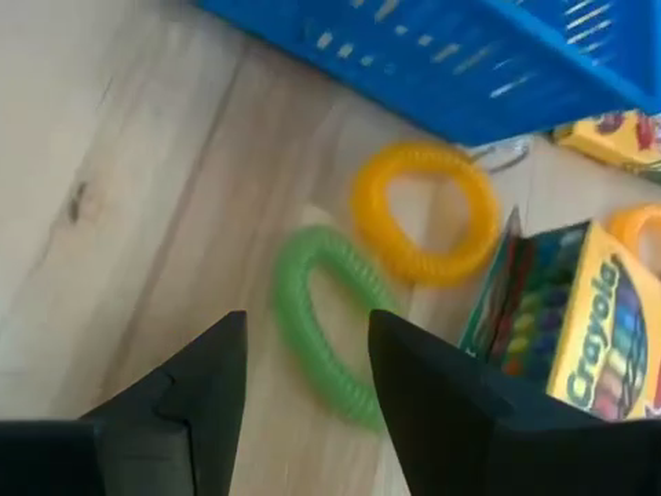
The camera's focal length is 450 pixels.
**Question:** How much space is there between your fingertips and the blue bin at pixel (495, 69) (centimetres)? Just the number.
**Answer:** 8.9

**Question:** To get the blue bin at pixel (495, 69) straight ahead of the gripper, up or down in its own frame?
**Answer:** up

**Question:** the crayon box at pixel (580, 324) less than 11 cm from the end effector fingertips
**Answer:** Yep.

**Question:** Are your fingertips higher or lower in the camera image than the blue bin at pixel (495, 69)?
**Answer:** Lower.

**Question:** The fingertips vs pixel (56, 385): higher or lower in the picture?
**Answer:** Higher.

